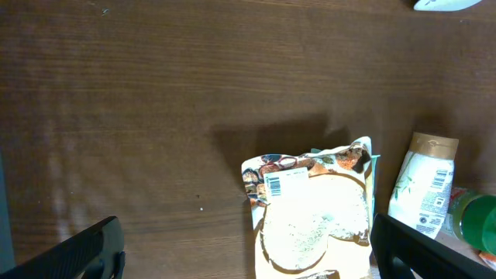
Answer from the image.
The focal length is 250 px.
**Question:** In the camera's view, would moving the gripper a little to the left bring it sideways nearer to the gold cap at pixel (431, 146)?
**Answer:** no

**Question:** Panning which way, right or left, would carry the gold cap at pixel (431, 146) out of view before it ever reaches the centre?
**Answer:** left

